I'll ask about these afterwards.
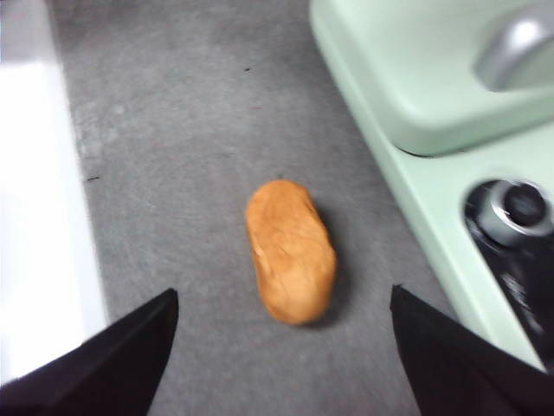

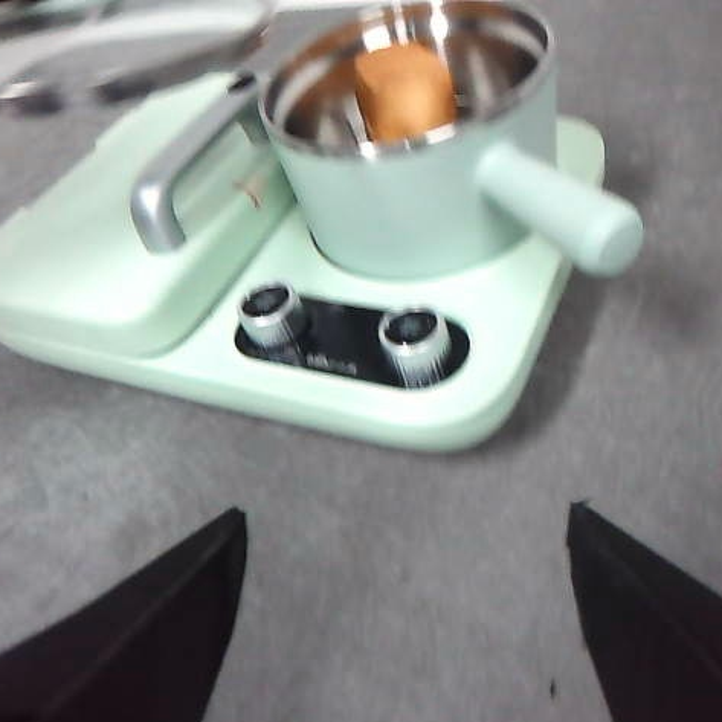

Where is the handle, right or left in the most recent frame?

right

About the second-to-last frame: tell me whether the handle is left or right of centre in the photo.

right

